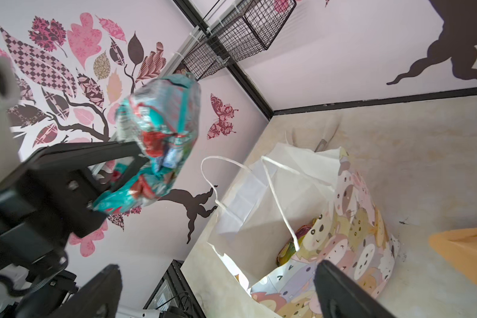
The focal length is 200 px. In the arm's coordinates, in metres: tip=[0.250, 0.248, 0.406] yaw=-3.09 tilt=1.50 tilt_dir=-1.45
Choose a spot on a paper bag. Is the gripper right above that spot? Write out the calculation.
Paper bag: at (249, 189)
Going straight down, the gripper lands: below the picture
Offset right in the picture ~ -0.049 m
Offset up in the picture ~ 0.219 m
Picture right, in the arm's axes = (cos(yaw), sin(yaw)) = (cos(-3.09), sin(-3.09)) = (-0.999, -0.052)
Picture up, in the arm's axes = (-sin(yaw), cos(yaw)) = (0.052, -0.999)
Move = offset right * picture right + offset up * picture up = -0.049 * (-0.999, -0.052) + 0.219 * (0.052, -0.999) = (0.060, -0.216) m
Goal = tip + move = (0.250, 0.248) + (0.060, -0.216) = (0.310, 0.032) m
Length of the move = sqrt(0.060**2 + (-0.216)**2) = 0.224 m
Lined up (within 0.02 m)? 0.224 >= 0.02, so no
